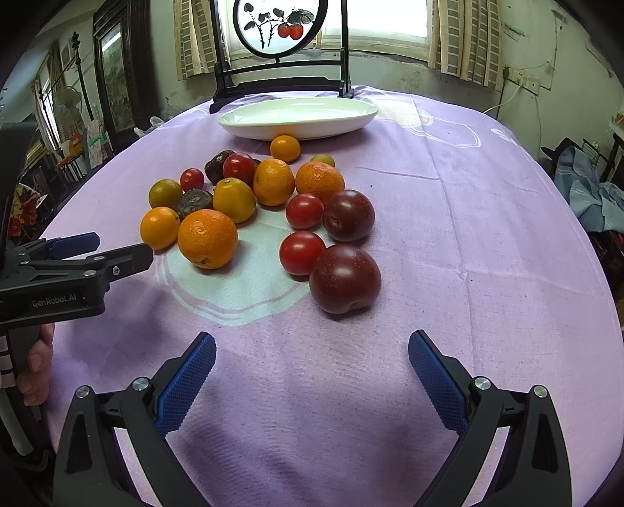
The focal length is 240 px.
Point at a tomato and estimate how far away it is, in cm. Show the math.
Pixel: (300, 250)
Edge pixels: (287, 271), (311, 232)
Span in the image = √((311 − 287)² + (271 − 232)²) = 46 px
Actual span ≈ 3.0 cm
Distance from the camera = focal length × actual span / span in the image = 240 × 3.0 / 46 = 15.7 cm
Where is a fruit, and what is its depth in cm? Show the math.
Pixel: (345, 277)
Edge pixels: (309, 287), (378, 267)
Span in the image = √((378 − 309)² + (287 − 267)²) = 72 px
Actual span ≈ 3.9 cm
Distance from the camera = focal length × actual span / span in the image = 240 × 3.9 / 72 = 13.0 cm
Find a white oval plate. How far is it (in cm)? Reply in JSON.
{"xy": [323, 122], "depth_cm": 24.4}
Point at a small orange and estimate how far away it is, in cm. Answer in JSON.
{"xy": [159, 227], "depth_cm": 16.9}
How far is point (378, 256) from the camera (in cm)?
17.2
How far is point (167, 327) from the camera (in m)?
0.140
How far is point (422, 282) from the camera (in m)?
0.155
